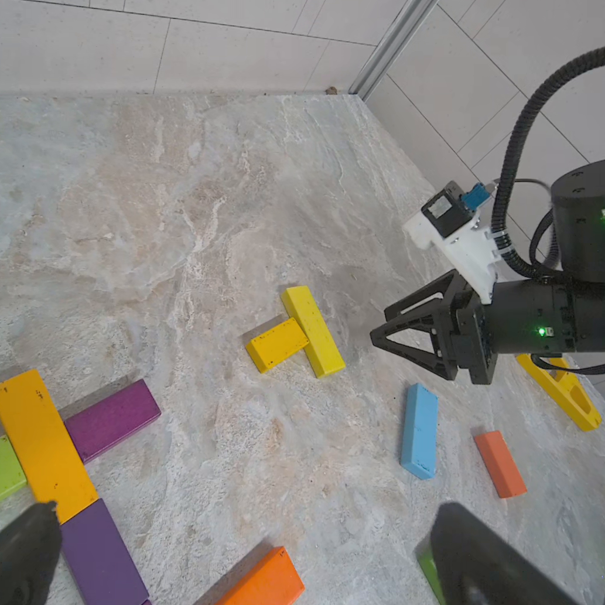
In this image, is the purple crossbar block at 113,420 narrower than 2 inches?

yes

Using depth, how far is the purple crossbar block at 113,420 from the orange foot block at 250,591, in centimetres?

13.4 centimetres

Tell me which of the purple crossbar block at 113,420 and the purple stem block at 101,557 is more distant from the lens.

the purple crossbar block

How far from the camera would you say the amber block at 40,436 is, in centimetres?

23.8 centimetres

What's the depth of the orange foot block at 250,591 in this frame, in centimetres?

24.8 centimetres

